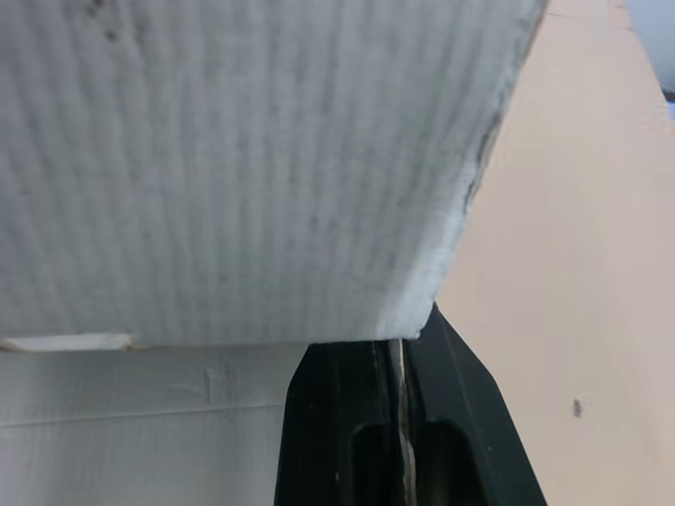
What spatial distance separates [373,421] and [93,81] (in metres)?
0.053

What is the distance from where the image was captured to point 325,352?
2.65 inches

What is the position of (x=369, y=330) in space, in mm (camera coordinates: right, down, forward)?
(5, 11, 60)

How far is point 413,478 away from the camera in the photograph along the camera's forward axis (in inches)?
2.51

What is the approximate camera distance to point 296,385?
0.211 feet

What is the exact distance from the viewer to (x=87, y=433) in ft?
0.343

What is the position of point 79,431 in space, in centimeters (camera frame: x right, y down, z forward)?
(-6.6, 4.5, 10.4)

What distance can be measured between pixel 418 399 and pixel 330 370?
0.014 m

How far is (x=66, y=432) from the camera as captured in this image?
10.4cm

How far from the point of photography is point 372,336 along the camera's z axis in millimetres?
61

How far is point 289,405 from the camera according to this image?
0.204 ft

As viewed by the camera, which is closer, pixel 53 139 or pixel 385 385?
pixel 53 139

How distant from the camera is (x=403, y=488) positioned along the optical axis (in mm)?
64

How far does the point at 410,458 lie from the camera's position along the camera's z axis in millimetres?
63

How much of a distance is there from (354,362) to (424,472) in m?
0.020

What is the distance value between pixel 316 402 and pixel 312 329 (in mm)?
11

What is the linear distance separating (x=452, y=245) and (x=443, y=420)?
0.082ft

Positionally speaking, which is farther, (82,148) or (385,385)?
(385,385)

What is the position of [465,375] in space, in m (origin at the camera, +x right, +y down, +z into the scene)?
(0.020, 0.019, 0.064)
